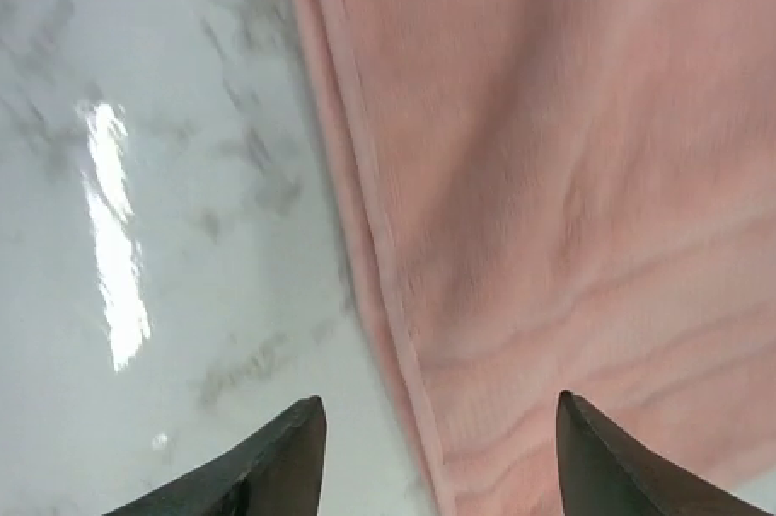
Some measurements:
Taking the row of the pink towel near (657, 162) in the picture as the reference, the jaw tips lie below it.
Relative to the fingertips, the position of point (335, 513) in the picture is lower.
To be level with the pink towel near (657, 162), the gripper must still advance 13.4 cm.
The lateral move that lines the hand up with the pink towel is 8.4 cm right.
